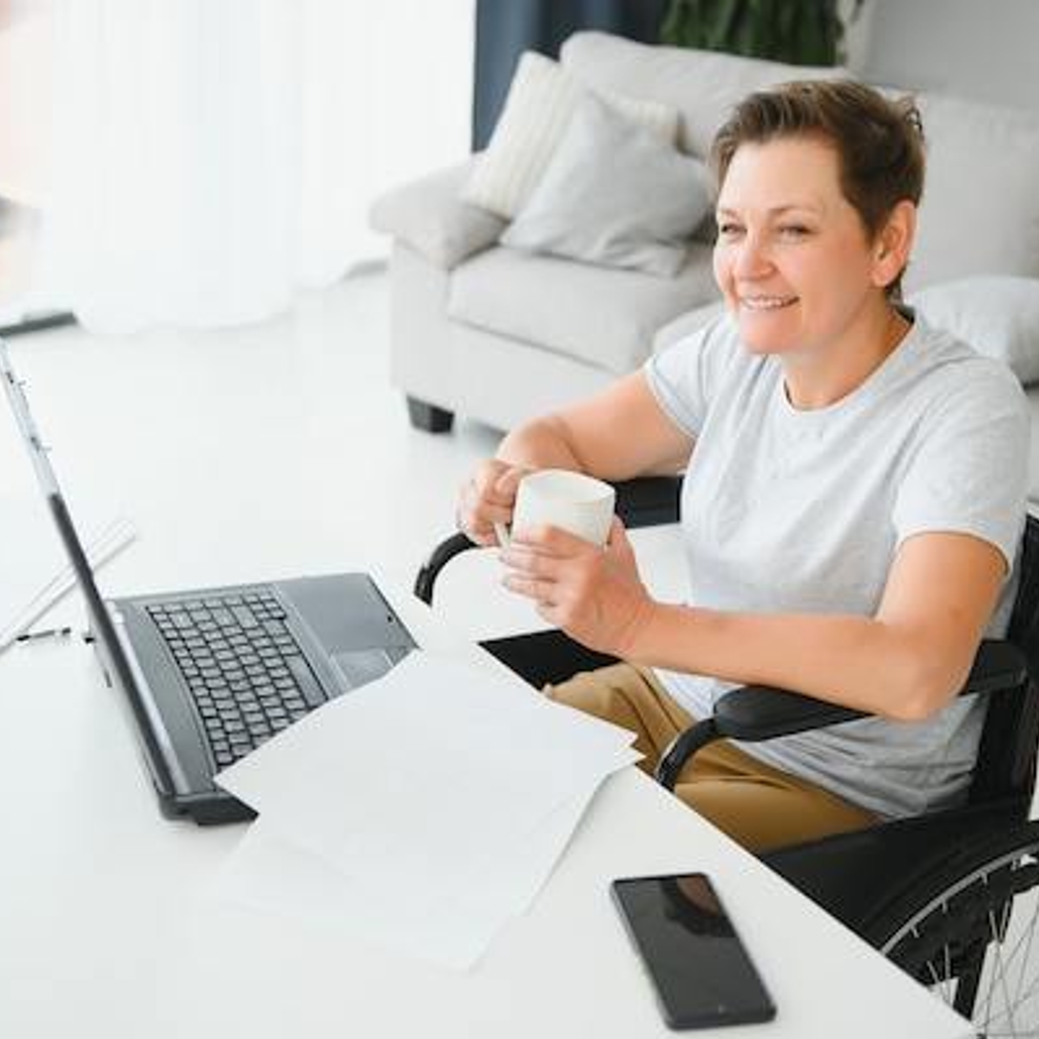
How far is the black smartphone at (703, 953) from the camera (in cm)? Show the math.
Edges: (661, 875), (726, 1028)
Real size parallel to the image plane: about 11.3 cm
Size in the image = sqrt((726 - 661)^2 + (1028 - 875)^2) = 166 px
Focal length: about 1640 px
Depth = focal length * real size / size in the image = 1640 * 11.3 / 166 = 111.6 cm
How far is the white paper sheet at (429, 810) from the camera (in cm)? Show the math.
Edges: (221, 773), (547, 883)
Real size parallel to the image plane: about 26.1 cm
Size in the image = sqrt((547 - 221)^2 + (883 - 773)^2) = 344 px
Depth = focal length * real size / size in the image = 1640 * 26.1 / 344 = 124.4 cm
